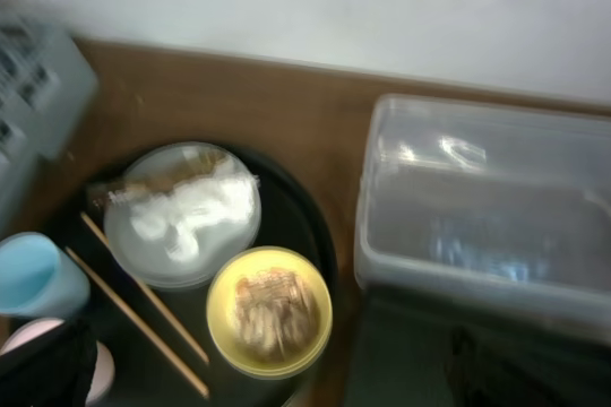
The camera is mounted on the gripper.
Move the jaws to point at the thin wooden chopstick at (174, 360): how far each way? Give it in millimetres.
98 mm left, 234 mm down.
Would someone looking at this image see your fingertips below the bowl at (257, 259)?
Yes.
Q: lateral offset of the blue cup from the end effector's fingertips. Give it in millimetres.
246 mm left.
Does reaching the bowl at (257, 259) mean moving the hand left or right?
Left.
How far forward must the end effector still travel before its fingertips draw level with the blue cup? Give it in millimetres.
237 mm.
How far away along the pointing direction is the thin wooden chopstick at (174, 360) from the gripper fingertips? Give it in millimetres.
204 mm.
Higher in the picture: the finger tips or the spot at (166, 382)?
The finger tips.
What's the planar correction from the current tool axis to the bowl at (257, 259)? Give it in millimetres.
13 mm left, 145 mm down.
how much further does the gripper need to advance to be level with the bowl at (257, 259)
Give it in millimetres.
257 mm.
